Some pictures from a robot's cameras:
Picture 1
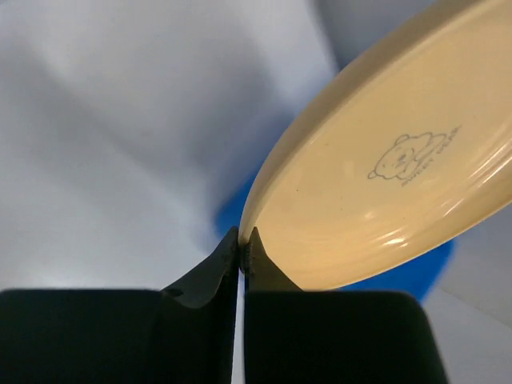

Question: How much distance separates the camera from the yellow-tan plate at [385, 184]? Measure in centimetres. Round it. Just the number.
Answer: 18

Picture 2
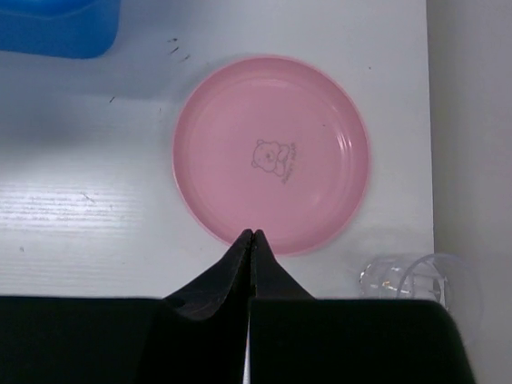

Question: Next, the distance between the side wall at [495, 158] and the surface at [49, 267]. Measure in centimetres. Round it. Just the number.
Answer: 44

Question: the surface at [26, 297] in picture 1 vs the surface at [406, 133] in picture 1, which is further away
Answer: surface at [406, 133] in picture 1

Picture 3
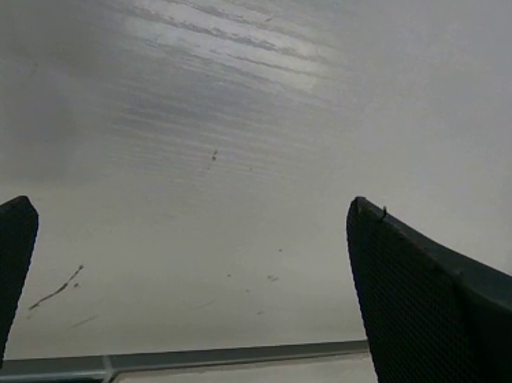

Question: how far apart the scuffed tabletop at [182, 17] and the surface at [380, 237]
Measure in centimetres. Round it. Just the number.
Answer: 10

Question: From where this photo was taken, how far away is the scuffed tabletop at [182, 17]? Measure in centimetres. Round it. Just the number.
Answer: 17

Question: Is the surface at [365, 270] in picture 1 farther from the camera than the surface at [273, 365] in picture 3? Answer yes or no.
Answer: no

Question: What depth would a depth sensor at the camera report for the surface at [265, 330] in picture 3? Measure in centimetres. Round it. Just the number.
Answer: 38

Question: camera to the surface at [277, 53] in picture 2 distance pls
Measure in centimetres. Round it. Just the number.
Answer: 38

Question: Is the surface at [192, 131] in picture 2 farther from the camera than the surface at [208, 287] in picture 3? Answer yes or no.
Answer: yes

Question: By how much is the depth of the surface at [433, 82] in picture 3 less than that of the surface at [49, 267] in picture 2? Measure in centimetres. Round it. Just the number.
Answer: 9

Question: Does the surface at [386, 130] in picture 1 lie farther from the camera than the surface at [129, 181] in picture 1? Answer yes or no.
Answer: no

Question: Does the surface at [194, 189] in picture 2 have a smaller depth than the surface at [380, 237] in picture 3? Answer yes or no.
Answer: no

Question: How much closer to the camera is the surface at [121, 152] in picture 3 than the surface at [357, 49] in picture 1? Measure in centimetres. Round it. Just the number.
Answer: 23

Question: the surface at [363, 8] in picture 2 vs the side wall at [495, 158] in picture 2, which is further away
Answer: surface at [363, 8] in picture 2

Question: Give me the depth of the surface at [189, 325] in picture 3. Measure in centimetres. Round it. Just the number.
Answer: 33

